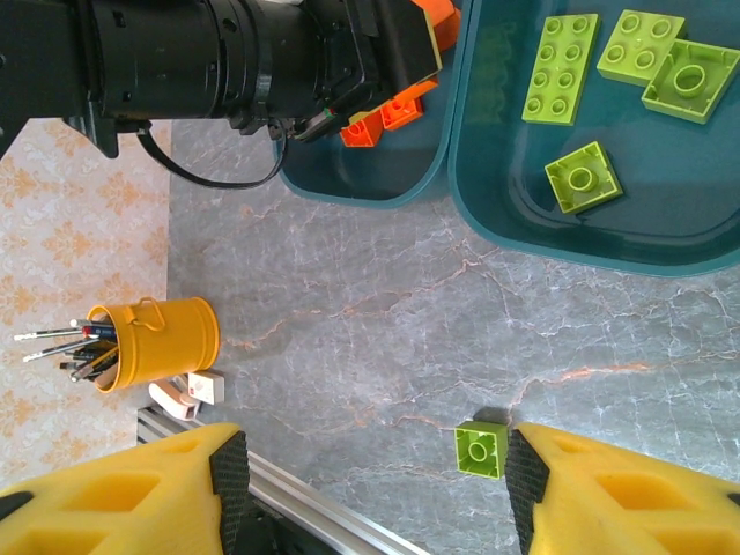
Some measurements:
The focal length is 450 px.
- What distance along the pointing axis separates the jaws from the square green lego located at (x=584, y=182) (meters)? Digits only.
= 0.193
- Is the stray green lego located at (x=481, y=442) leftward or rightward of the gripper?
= right
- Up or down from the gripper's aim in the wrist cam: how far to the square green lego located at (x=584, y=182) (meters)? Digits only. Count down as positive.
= -0.005
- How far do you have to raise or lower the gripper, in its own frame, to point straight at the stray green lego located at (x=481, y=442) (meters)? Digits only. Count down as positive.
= 0.169
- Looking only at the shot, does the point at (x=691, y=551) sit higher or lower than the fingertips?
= lower
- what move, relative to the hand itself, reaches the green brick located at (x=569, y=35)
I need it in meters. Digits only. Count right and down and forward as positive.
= (0.119, -0.084, 0.241)
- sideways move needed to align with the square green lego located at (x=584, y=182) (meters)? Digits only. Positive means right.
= 0.123
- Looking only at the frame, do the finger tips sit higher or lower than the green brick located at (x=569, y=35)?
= lower
